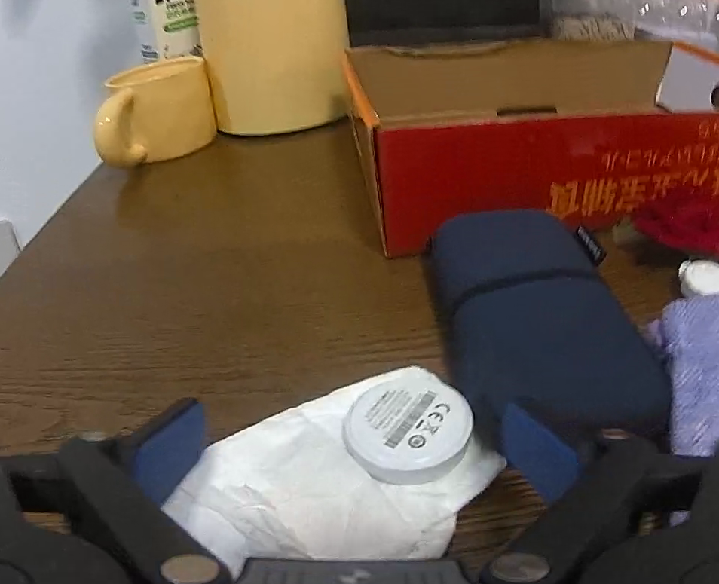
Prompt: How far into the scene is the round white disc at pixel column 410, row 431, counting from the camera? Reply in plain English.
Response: The round white disc at pixel column 410, row 431 has a depth from the camera of 6.8 inches.

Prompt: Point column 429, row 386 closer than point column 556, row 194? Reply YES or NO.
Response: YES

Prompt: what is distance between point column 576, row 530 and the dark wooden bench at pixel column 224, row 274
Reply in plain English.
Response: The vector from point column 576, row 530 to the dark wooden bench at pixel column 224, row 274 has a length of 10.1 inches.

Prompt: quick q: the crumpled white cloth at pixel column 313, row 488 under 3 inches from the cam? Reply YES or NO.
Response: NO

